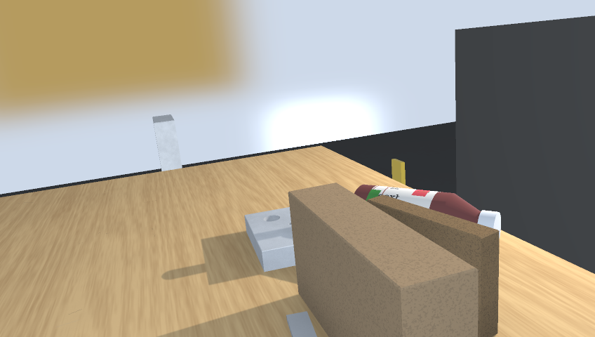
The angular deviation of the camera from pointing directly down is 75 deg.
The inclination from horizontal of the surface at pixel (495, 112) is 90 deg.
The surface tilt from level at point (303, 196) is 0 deg.
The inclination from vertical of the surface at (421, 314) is 0 deg.
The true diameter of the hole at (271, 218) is 1.8 centimeters.
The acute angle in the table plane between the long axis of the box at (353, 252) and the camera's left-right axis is 72 deg.
